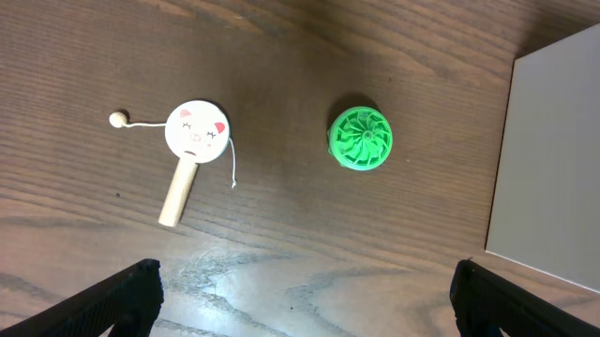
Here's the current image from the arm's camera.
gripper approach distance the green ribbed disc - 0.156 metres.
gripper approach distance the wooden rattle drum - 0.156 metres.
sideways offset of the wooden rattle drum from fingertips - Left: 0.087 metres.
